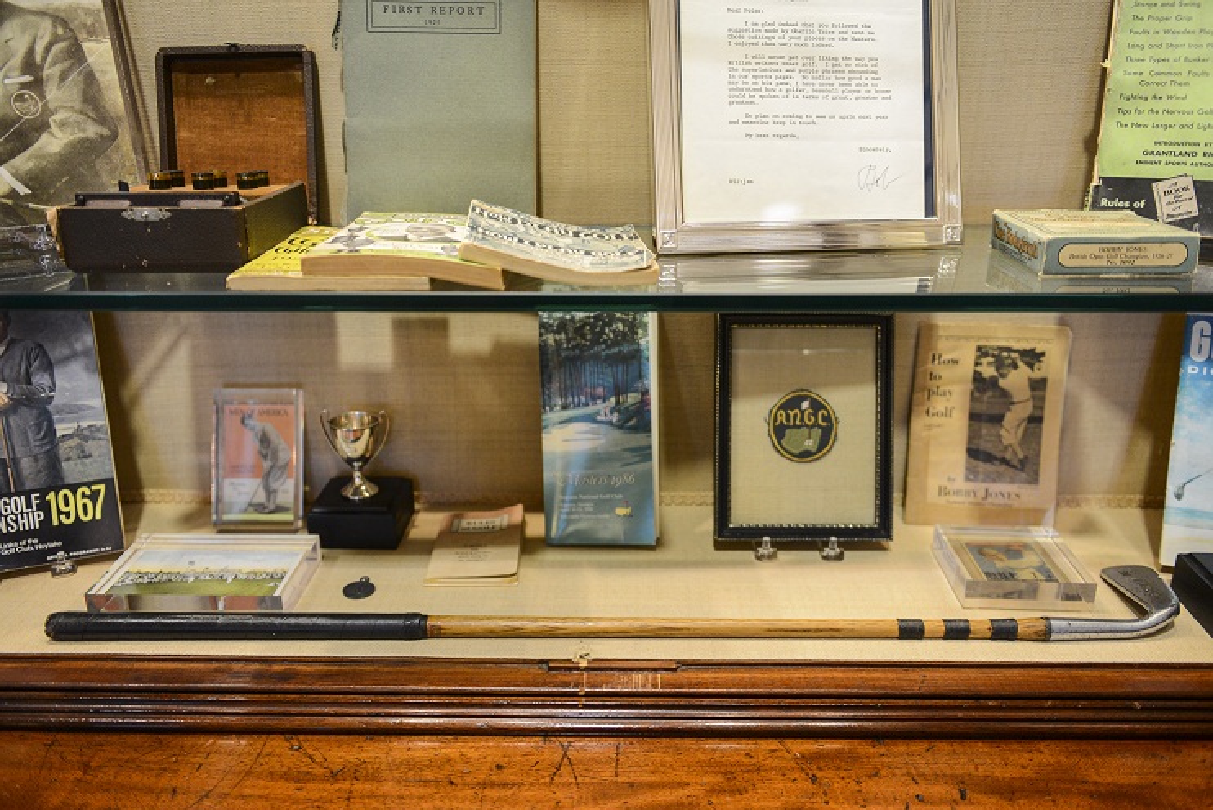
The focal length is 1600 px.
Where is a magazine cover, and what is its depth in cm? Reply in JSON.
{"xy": [599, 427], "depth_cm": 145.4}
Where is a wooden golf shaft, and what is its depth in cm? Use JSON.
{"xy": [537, 629], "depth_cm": 135.7}
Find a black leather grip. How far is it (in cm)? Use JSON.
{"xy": [232, 625], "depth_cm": 136.4}
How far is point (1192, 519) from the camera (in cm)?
144.9
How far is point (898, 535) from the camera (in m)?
1.51
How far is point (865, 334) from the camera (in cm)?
145.3
